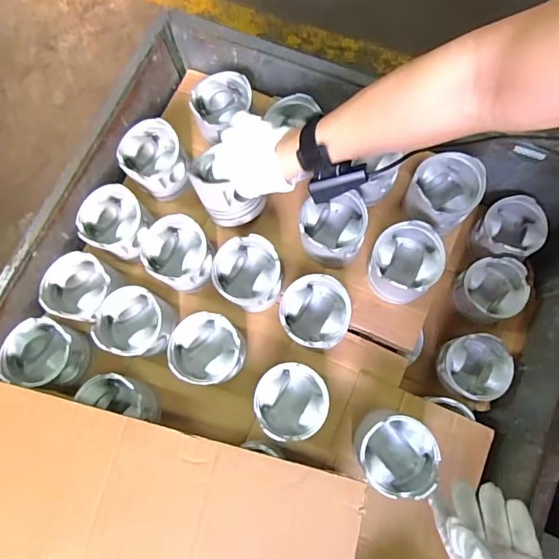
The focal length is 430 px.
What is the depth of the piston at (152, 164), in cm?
66.7
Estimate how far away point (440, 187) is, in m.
0.569
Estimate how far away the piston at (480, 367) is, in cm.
64.9
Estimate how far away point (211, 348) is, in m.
0.559
